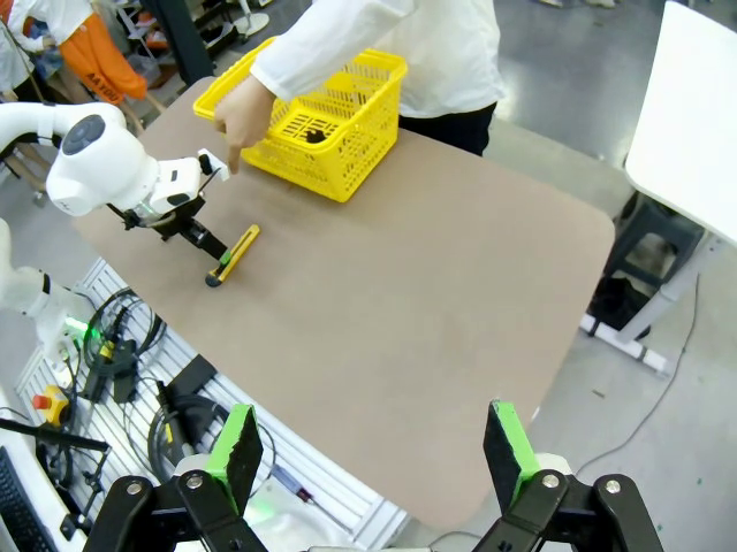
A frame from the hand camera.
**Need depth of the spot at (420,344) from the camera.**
About 62 cm from the camera.

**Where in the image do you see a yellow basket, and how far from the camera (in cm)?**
(346,156), 66 cm

